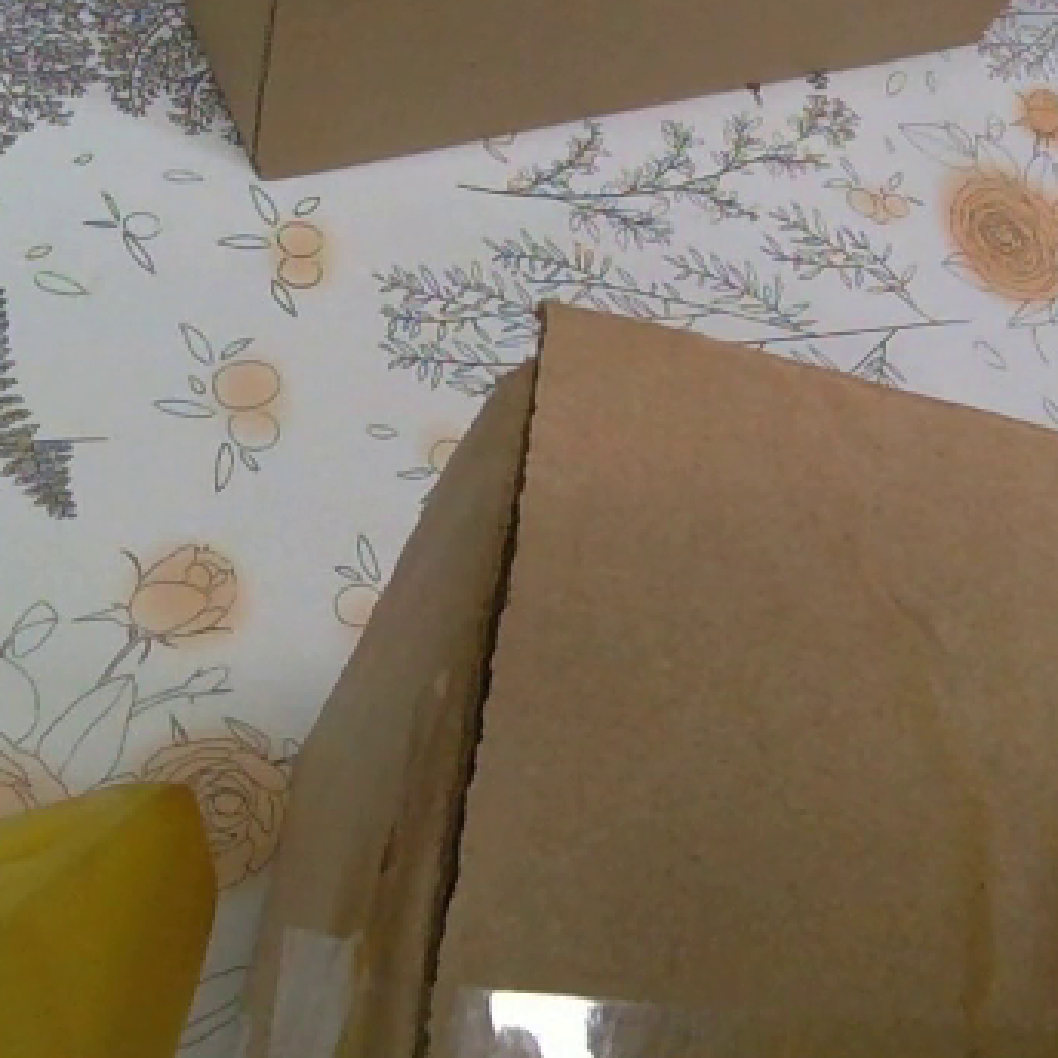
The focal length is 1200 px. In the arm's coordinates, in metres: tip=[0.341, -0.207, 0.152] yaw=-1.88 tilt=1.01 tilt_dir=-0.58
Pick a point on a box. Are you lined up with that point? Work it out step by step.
Box: pixel (804, 736)
Going straight down, the gripper lands at: (725, 831)
Error right in the picture ~ -0.003 m
Error up in the picture ~ 0.002 m
Picture right, in the arm's axes = (cos(yaw), sin(yaw)) = (cos(-1.88), sin(-1.88)) = (-0.304, -0.953)
Picture up, in the arm's axes = (-sin(yaw), cos(yaw)) = (0.953, -0.304)
Move = error right * picture right + error up * picture up = -0.003 * (-0.304, -0.953) + 0.002 * (0.953, -0.304) = (0.003, 0.002) m
New position = tip + move = (0.341, -0.207) + (0.003, 0.002) = (0.344, -0.205) m
Distance to move = sqrt(0.003**2 + 0.002**2) = 0.004 m
Lined up (within 0.02 m)? 0.004 < 0.02, so yes
